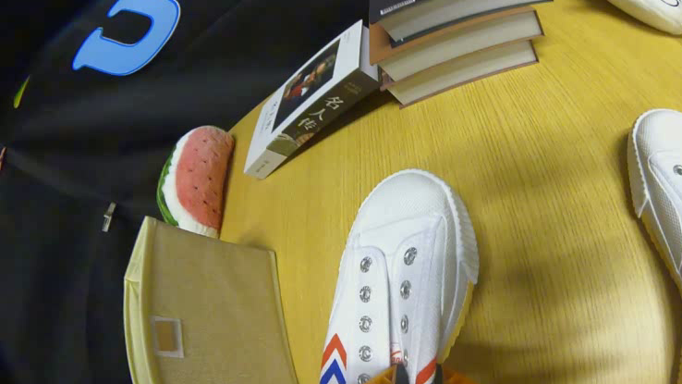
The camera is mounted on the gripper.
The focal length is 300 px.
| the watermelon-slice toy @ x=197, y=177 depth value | 21.7 in |
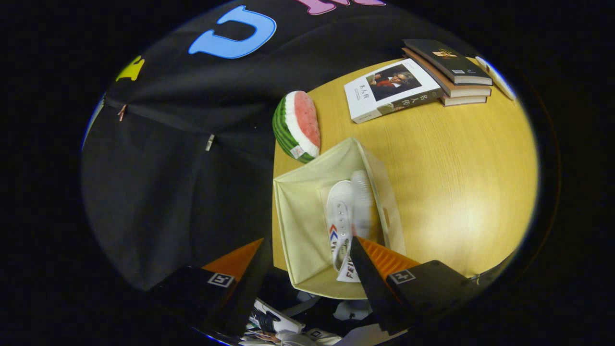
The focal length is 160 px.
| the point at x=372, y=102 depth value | 14.1 in |
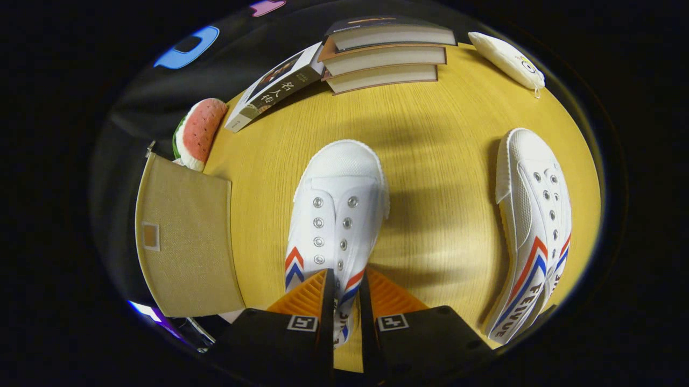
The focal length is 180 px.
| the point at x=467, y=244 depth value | 5.2 in |
